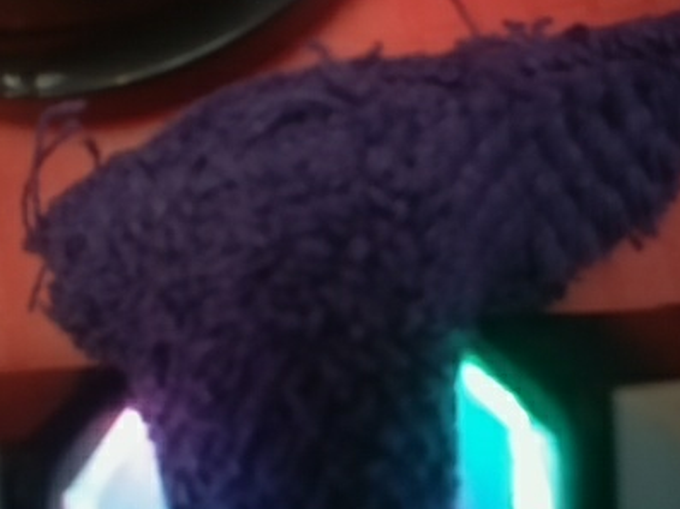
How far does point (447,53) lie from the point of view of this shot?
about 0.070 m
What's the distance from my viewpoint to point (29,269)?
about 0.069 m
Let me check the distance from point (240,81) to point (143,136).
about 0.015 m
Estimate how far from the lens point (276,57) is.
about 0.072 m
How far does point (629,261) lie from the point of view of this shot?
about 0.072 m
